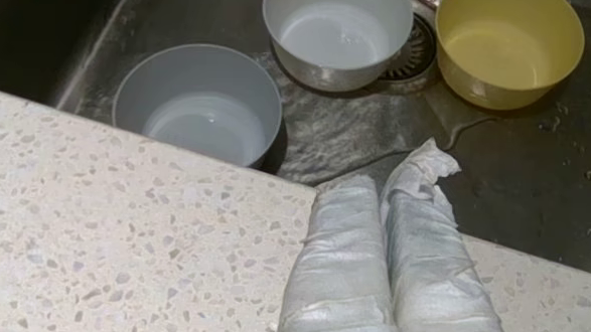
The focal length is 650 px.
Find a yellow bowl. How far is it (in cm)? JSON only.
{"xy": [507, 24], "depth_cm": 55.5}
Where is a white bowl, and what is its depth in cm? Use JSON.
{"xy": [198, 100], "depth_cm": 52.0}
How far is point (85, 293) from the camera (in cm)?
22.3
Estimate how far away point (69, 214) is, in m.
0.23
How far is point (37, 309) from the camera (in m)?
0.22
